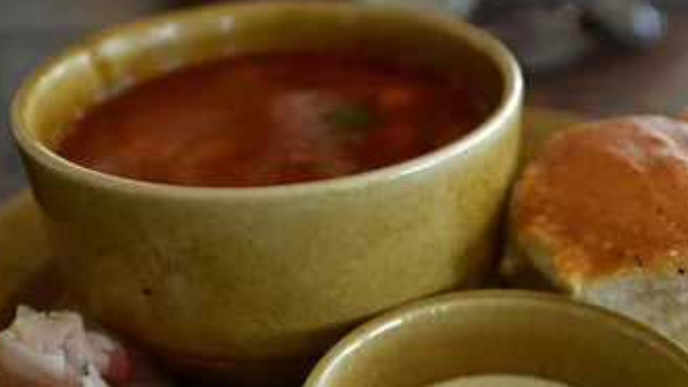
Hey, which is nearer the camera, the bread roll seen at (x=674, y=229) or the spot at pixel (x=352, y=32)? The bread roll seen at (x=674, y=229)
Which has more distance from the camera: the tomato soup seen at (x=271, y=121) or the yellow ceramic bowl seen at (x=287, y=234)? The tomato soup
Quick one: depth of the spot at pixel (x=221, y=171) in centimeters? Approximately 37cm
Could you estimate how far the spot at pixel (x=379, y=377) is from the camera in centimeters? Approximately 35cm
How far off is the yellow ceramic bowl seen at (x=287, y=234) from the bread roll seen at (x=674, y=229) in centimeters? Approximately 9cm
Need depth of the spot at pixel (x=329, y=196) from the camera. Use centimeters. Approximately 34cm
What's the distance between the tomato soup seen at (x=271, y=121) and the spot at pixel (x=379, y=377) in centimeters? Approximately 8cm
